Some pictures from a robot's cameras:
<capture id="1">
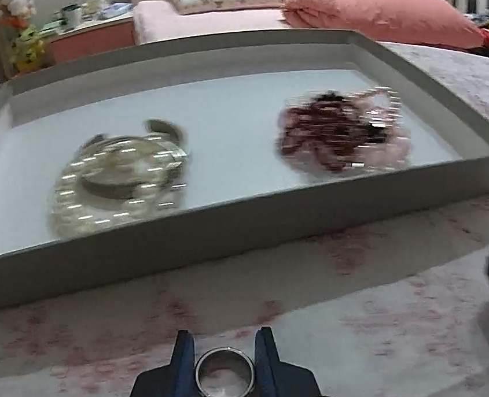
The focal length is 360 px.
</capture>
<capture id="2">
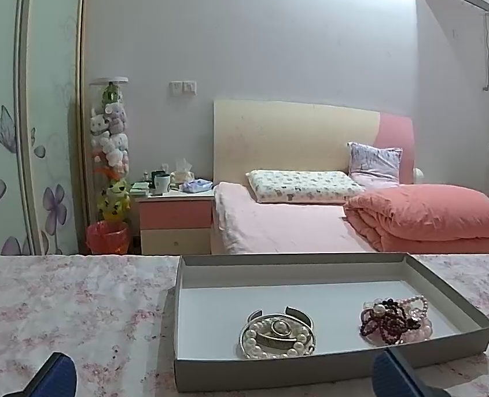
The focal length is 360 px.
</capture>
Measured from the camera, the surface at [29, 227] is 57 inches away.
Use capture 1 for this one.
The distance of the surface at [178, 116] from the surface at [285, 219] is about 5 inches.
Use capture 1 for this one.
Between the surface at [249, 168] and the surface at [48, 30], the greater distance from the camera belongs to the surface at [48, 30].
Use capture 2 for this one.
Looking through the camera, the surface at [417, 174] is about 98 inches away.
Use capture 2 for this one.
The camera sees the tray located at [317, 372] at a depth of 10 inches.
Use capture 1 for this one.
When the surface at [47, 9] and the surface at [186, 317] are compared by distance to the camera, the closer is the surface at [186, 317].
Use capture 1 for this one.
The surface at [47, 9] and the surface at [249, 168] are 86 inches apart.
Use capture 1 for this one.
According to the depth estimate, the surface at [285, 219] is 6 inches from the camera.
